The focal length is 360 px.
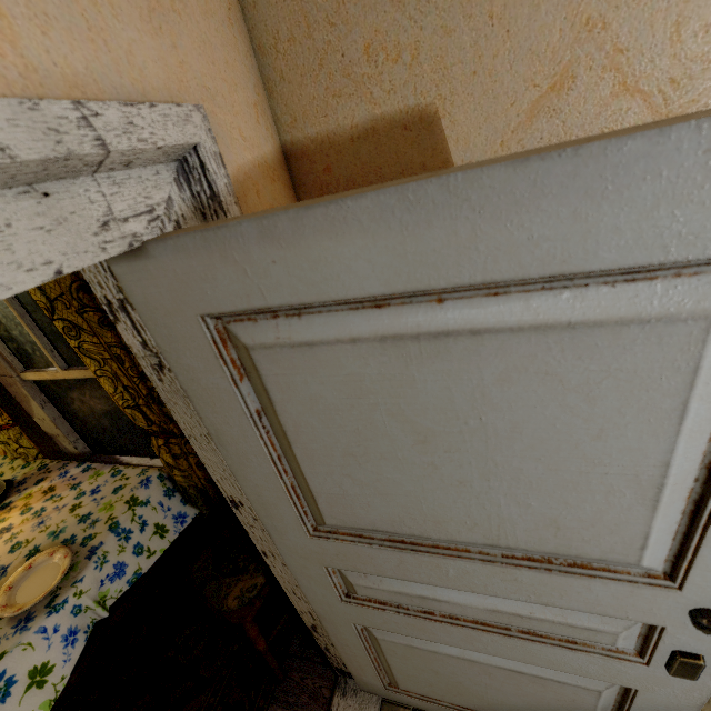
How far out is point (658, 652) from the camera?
0.84 meters

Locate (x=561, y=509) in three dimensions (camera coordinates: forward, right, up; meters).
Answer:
(0.67, 0.39, -0.29)

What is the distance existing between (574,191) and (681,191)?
101mm

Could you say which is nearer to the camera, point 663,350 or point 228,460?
point 663,350

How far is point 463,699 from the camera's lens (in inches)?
53.5

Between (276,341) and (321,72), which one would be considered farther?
(321,72)

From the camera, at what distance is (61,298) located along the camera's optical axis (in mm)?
1467

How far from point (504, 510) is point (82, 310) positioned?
1.63 meters

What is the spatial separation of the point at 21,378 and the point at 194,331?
2.39 meters

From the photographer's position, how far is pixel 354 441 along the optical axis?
28.6 inches

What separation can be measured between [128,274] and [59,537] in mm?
1880

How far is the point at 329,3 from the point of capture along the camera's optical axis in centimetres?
85

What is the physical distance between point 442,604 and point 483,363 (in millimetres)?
826

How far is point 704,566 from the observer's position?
65 cm

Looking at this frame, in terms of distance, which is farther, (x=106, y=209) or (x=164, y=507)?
(x=164, y=507)

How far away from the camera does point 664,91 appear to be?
2.56 feet

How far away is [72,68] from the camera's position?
0.52 metres

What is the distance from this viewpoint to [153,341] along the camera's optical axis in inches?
30.6

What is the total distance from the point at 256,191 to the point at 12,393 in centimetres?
245

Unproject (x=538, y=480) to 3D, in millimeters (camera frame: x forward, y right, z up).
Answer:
(649, 334, -228)

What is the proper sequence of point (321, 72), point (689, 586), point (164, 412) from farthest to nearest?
1. point (164, 412)
2. point (321, 72)
3. point (689, 586)

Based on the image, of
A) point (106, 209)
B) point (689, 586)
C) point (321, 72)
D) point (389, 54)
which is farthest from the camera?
point (321, 72)

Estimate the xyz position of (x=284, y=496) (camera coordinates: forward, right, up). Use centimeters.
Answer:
(91, -18, -36)
